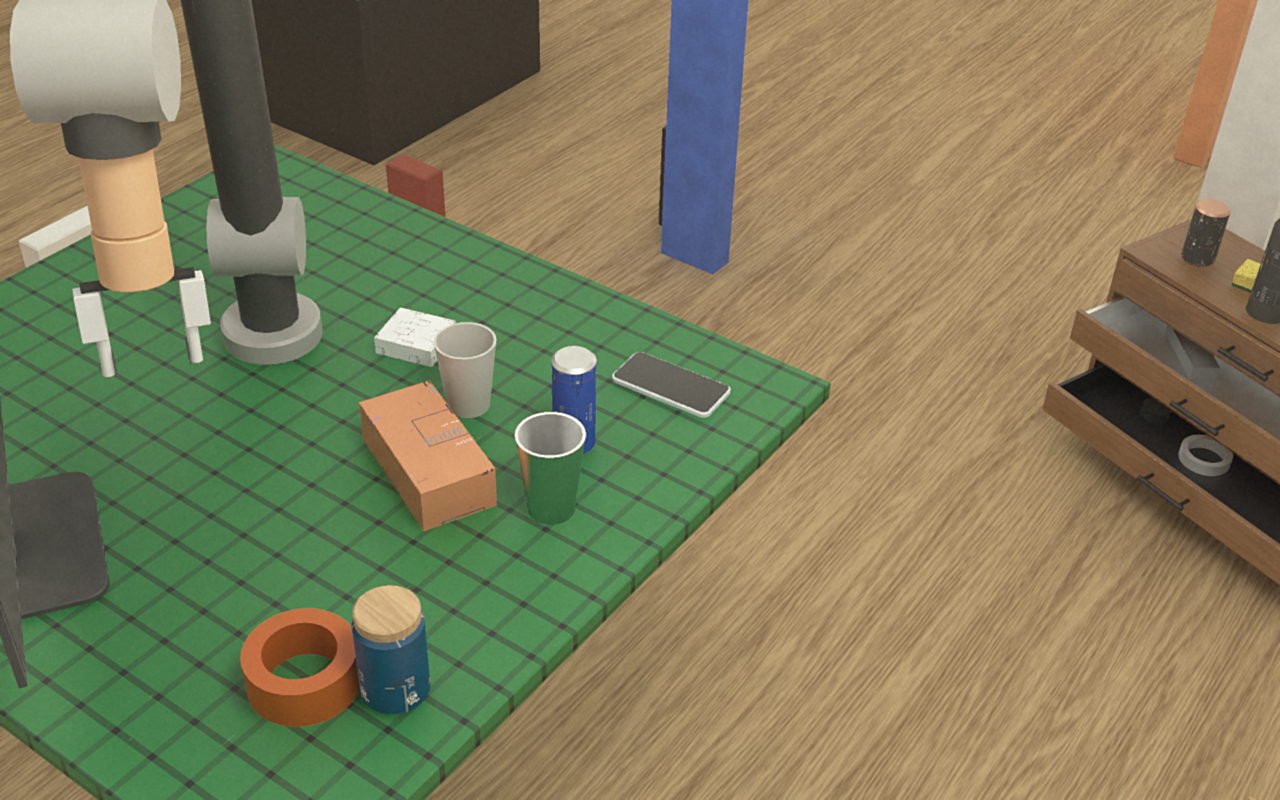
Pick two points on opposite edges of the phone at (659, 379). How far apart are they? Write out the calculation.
Real size ≈ 14.3 cm
Endpoints: (622, 365), (720, 403)
Size in pixels = √((720 − 622)² + (403 − 365)²) = 105 px
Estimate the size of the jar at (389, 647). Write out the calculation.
Real size ≈ 13.2 cm
Endpoints: (384, 586), (396, 713)
Size in pixels = √((396 − 384)² + (713 − 586)²) = 128 px
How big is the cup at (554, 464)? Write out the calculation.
Real size ≈ 12.7 cm
Endpoints: (546, 413), (564, 521)
Size in pixels = √((564 − 546)² + (521 − 413)²) = 109 px
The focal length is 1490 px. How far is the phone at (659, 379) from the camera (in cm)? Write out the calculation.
Distance from the camera = focal length × real size ÷ size in pixels = 1490 × 14.3 ÷ 105 = 202.9 cm
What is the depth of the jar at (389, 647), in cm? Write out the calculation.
Distance from the camera = focal length × real size ÷ size in pixels = 1490 × 13.2 ÷ 128 = 153.7 cm
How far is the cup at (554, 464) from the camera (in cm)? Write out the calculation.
Distance from the camera = focal length × real size ÷ size in pixels = 1490 × 12.7 ÷ 109 = 173.6 cm
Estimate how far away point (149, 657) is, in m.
1.554
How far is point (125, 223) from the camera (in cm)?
124.2
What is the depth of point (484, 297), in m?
2.082
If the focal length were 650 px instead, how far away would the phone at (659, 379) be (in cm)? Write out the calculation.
Distance from the camera = focal length × real size ÷ size in pixels = 650 × 14.3 ÷ 105 = 88.5 cm
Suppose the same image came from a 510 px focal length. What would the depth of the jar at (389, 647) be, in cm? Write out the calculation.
Distance from the camera = focal length × real size ÷ size in pixels = 510 × 13.2 ÷ 128 = 52.6 cm
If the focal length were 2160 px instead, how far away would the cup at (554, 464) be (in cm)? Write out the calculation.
Distance from the camera = focal length × real size ÷ size in pixels = 2160 × 12.7 ÷ 109 = 251.7 cm
